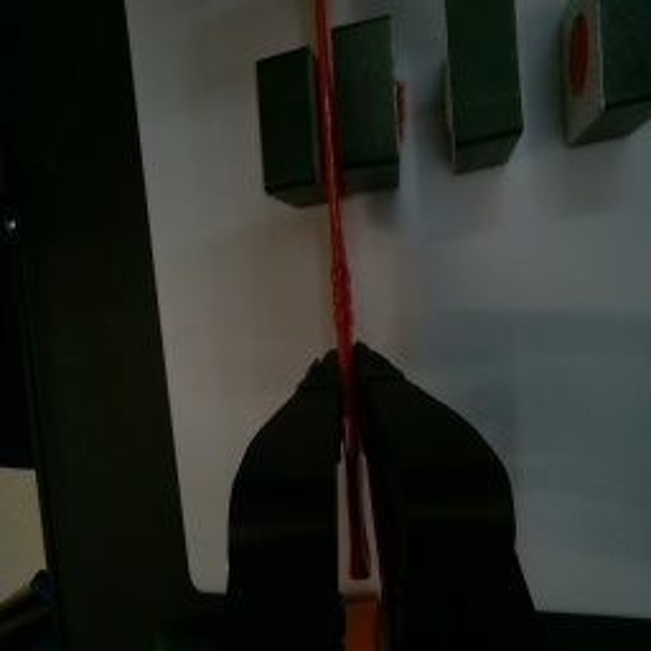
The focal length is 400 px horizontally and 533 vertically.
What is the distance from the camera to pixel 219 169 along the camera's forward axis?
0.215m

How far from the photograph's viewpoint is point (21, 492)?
0.272 metres

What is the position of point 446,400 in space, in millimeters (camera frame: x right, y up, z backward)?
(54, -26, -182)

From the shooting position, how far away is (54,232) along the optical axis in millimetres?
256

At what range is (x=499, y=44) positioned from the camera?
0.130 metres

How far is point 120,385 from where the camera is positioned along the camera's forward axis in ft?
0.798

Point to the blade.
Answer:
[336,230]

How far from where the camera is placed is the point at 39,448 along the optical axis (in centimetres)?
26.4

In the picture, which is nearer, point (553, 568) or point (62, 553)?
point (553, 568)

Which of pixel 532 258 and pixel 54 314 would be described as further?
pixel 54 314

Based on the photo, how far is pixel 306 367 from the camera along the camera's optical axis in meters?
0.203

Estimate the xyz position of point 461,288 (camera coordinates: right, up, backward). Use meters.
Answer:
(0.060, 0.013, -0.178)

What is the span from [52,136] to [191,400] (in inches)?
6.35

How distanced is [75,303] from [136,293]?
0.165 ft

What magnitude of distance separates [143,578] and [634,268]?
0.285 meters

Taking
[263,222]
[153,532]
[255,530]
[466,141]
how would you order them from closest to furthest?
[255,530]
[466,141]
[263,222]
[153,532]

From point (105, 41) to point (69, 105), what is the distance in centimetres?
3.9

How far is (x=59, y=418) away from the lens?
0.856 feet
